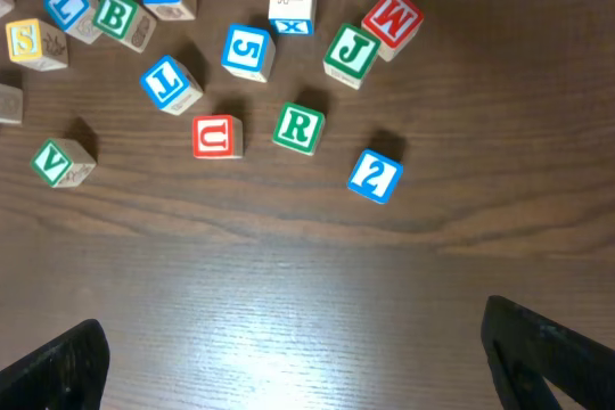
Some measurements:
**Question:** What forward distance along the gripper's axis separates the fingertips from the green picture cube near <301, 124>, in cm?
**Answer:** 19 centimeters

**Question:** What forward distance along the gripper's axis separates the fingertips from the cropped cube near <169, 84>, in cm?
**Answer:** 21 centimeters

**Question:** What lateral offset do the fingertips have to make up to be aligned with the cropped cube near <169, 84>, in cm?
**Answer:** 8 centimeters left

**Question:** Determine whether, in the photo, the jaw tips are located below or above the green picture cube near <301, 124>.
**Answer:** below

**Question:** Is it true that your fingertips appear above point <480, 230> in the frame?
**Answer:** no

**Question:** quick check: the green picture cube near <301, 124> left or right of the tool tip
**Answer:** right

